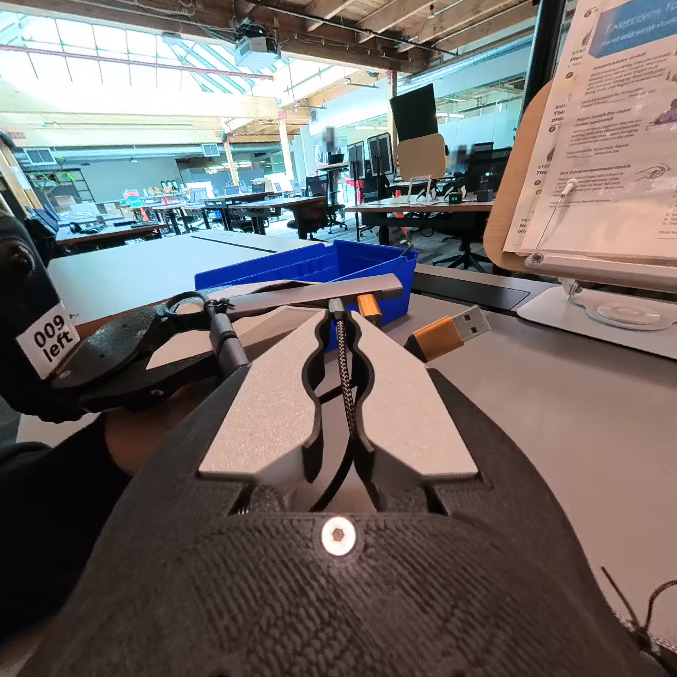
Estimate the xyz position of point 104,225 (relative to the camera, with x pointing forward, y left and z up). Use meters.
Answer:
(2.766, 2.281, 1.104)

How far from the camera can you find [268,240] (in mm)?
1114

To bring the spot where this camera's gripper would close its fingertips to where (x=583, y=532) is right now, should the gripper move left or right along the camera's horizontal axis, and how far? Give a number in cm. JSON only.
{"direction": "right", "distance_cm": 15.5}

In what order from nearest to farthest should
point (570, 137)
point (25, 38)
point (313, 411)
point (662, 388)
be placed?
1. point (313, 411)
2. point (662, 388)
3. point (570, 137)
4. point (25, 38)

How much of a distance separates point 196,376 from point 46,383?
89 mm

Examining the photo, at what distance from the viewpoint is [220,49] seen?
4930 millimetres

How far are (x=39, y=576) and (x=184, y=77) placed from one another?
7.229 m

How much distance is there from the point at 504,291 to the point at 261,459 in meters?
0.565

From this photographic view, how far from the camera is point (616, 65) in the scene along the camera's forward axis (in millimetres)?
306

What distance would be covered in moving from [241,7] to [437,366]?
6.404 meters

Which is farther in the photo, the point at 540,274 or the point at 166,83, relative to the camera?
the point at 166,83

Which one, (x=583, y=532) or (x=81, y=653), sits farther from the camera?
(x=583, y=532)

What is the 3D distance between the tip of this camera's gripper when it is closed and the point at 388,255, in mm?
357

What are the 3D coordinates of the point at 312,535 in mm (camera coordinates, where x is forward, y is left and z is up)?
(50, 5, -34)

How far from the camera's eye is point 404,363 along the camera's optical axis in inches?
3.80

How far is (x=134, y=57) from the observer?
442.5cm

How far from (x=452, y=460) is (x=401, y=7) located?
7390mm

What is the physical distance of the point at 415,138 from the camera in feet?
5.671

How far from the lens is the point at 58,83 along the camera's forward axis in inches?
172.87

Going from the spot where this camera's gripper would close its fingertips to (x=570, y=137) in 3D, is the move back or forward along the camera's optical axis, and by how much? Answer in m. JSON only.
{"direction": "forward", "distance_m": 0.175}

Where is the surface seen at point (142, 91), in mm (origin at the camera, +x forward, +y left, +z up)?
(4861, 3358, 4227)

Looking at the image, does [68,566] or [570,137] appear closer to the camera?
[68,566]

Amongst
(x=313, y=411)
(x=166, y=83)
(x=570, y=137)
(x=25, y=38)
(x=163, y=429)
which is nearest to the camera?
(x=313, y=411)

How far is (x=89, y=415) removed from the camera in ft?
1.076

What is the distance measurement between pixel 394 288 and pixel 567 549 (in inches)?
5.32

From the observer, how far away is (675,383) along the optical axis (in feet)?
0.923

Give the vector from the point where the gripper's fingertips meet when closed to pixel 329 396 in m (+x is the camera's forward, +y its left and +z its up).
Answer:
(0.151, 0.010, -0.077)
